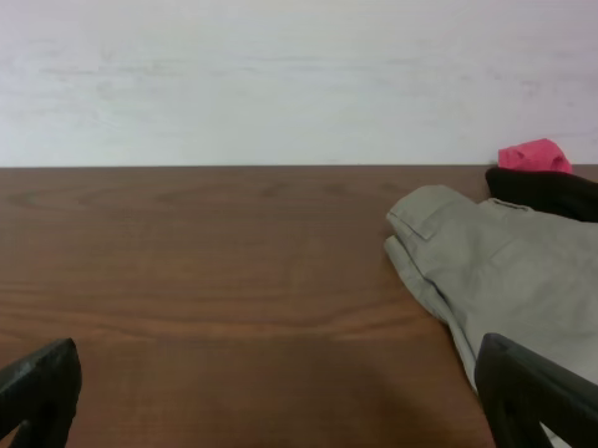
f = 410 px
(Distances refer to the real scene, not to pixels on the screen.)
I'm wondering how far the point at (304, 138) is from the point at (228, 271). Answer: 0.273 meters
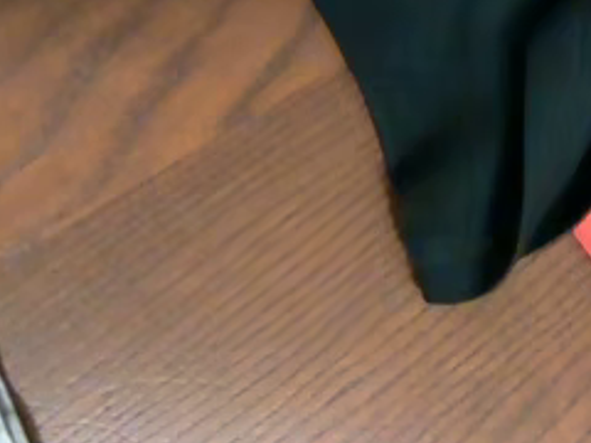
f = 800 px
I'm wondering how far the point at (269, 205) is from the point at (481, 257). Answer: 0.066 meters
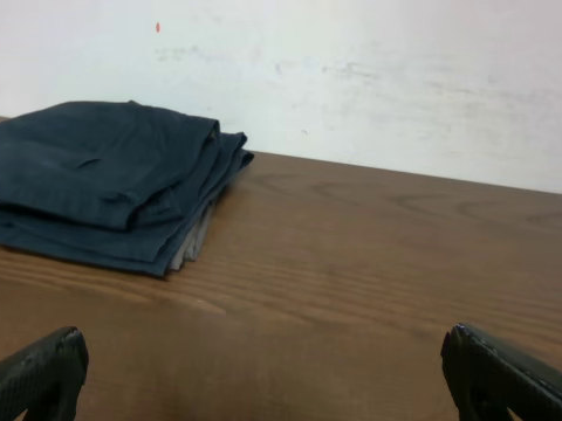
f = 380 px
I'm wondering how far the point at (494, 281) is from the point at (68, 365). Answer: 0.425 meters
